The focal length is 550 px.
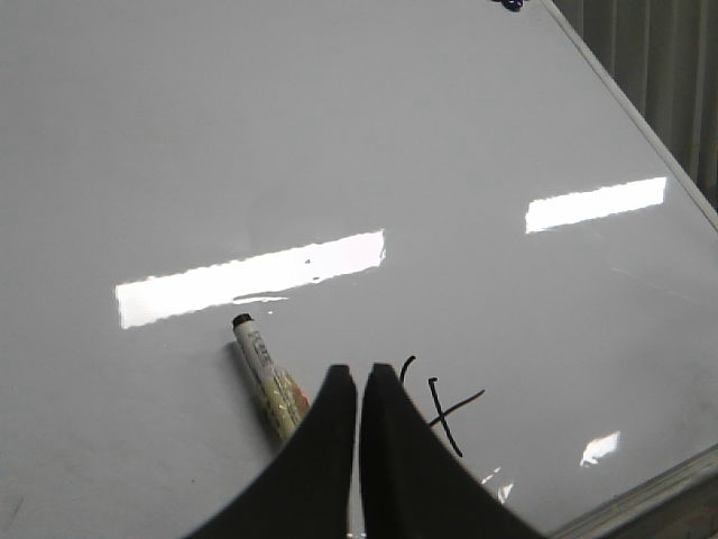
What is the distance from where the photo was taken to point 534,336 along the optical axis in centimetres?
44.7

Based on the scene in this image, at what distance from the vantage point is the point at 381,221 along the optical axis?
1.507 feet

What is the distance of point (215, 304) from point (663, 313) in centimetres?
39.3

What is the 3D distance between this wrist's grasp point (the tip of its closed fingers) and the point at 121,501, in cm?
24.9

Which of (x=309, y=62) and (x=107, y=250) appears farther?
(x=309, y=62)

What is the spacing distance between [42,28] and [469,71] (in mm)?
405

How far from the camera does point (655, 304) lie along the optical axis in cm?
50.6

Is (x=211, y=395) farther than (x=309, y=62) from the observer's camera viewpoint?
No

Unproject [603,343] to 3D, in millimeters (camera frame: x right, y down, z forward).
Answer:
(203, 80, 465)

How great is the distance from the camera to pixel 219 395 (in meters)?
0.347

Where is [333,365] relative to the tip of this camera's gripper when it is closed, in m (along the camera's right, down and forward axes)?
(-0.018, 0.049, 0.268)

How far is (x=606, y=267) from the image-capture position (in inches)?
20.10

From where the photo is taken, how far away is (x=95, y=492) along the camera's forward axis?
300mm

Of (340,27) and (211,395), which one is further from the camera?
(340,27)

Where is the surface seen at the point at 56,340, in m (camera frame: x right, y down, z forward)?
(-0.181, 0.056, 0.333)

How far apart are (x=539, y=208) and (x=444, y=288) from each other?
14.8 cm

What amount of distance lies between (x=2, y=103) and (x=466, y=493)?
0.448 meters

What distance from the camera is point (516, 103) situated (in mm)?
598

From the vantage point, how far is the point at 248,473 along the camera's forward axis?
13.00 inches

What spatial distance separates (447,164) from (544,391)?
8.55 inches

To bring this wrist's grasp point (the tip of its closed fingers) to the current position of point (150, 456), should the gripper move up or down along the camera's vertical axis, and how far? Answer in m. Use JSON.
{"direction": "down", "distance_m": 0.086}

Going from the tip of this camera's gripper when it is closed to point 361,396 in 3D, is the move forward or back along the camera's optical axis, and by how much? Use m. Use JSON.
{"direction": "forward", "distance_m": 0.224}

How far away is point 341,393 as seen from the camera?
3.85 inches

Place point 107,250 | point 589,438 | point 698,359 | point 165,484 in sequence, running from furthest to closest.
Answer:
point 698,359 > point 589,438 > point 107,250 > point 165,484

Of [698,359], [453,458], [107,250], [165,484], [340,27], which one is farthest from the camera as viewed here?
[340,27]

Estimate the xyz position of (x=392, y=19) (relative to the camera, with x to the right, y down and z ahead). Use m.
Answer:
(0.035, -0.248, 0.607)

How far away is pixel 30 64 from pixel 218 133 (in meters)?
0.146
